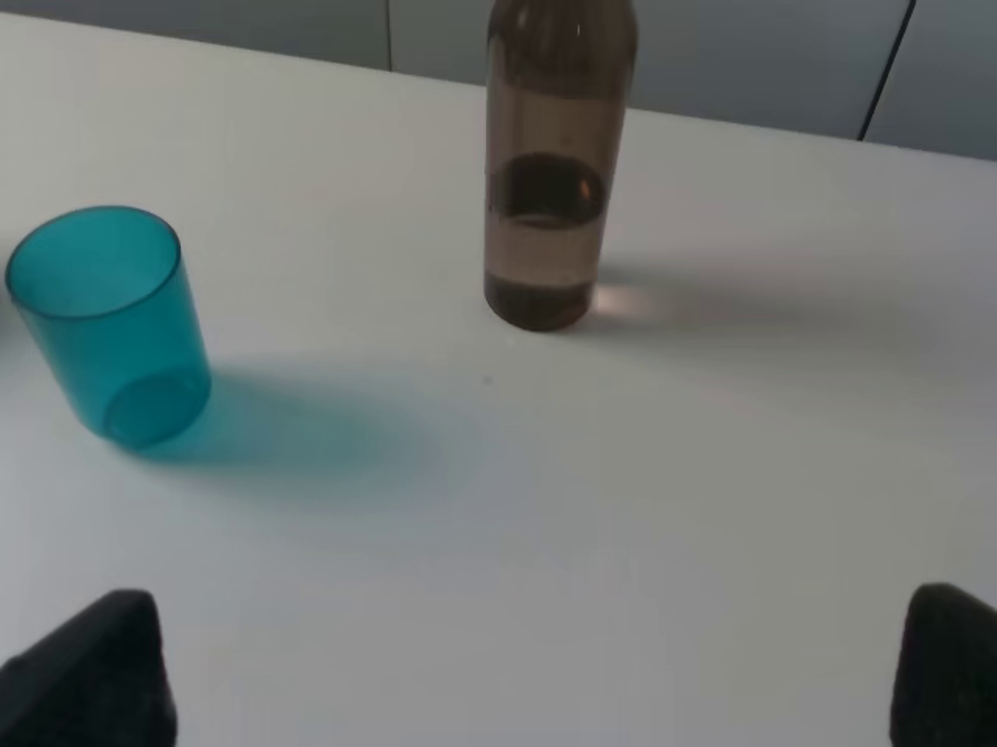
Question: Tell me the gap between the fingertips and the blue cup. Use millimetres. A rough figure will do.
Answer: 370 mm

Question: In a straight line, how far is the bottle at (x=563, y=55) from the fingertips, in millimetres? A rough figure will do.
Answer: 312 mm

